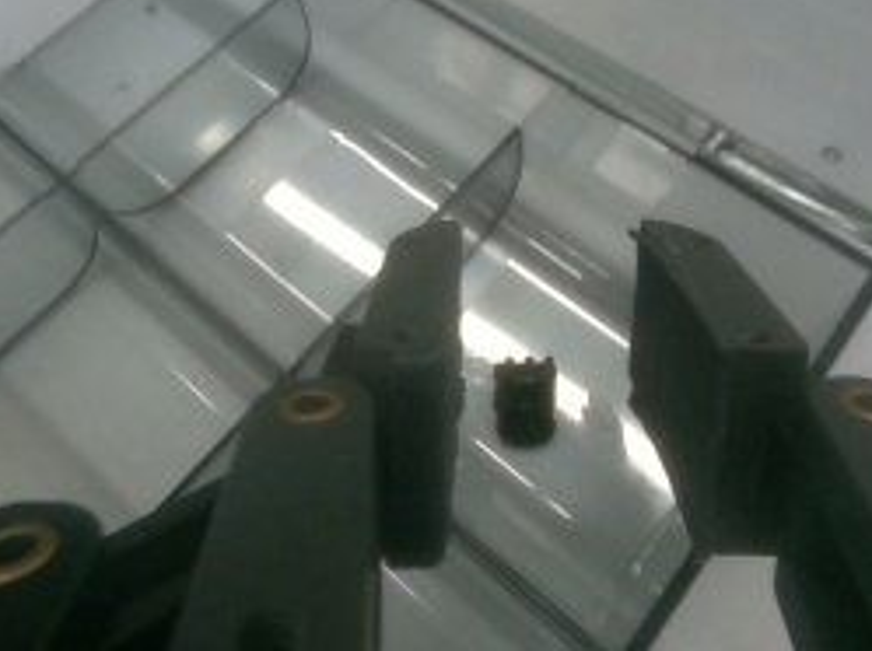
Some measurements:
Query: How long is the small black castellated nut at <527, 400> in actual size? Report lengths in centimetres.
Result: 1.6 centimetres
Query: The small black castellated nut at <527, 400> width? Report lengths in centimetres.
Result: 1.1 centimetres
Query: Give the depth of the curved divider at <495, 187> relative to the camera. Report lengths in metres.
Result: 0.143 metres
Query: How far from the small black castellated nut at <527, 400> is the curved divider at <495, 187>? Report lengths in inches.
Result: 1.6 inches
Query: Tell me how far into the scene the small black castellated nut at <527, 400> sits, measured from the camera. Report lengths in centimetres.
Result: 13.6 centimetres
